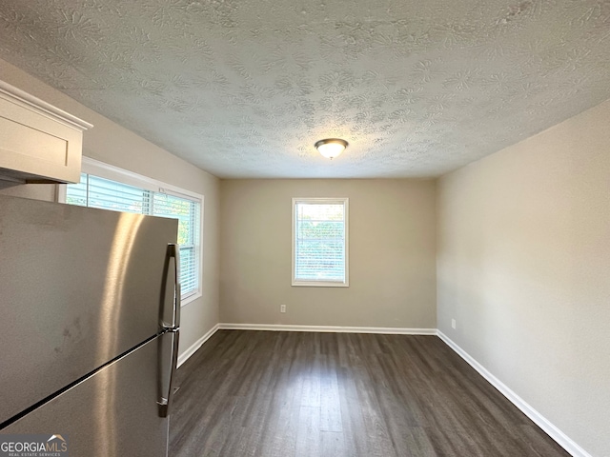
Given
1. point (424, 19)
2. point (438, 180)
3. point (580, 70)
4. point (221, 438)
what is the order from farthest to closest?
point (438, 180), point (221, 438), point (580, 70), point (424, 19)

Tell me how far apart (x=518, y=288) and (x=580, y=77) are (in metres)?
1.78

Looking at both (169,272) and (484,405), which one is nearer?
(169,272)

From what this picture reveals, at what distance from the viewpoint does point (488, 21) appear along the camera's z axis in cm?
103

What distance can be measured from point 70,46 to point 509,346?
3.88 meters

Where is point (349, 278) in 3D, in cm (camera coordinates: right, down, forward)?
(72, 82, 416)

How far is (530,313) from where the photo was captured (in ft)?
7.34

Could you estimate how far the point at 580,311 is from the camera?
1805 mm

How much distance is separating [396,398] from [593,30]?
2807 mm

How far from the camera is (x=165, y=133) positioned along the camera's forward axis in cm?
226

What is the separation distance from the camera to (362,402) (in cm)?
235

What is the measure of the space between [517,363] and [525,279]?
2.59 feet

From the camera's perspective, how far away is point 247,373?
282 cm

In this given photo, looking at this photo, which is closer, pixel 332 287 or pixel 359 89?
pixel 359 89

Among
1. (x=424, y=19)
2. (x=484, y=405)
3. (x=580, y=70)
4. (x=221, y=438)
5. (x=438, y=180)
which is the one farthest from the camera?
(x=438, y=180)

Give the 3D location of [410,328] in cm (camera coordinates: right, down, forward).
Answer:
(168, 160, 407)

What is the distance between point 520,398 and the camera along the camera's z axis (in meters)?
2.31

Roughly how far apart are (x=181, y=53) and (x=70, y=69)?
0.68 metres

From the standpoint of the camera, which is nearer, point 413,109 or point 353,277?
point 413,109

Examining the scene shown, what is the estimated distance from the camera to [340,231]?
4.25 meters

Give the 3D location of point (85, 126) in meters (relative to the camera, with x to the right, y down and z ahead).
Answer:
(-1.08, -0.50, 1.26)

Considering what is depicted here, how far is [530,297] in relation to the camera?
7.38 ft

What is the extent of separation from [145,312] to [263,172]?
2834mm
